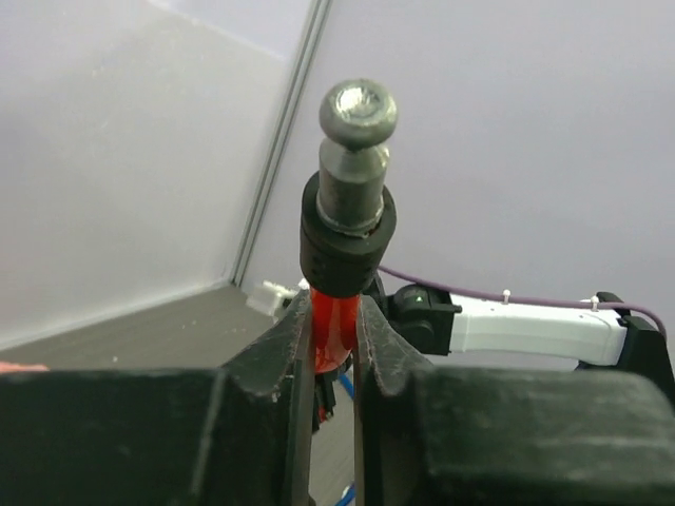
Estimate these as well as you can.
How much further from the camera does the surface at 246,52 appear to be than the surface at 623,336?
around 398 mm
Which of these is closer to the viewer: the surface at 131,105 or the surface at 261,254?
the surface at 131,105
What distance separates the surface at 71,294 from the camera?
around 756 mm
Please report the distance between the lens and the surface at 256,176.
around 1038 mm
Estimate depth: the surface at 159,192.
around 815 mm
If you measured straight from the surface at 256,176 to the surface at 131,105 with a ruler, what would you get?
around 384 mm
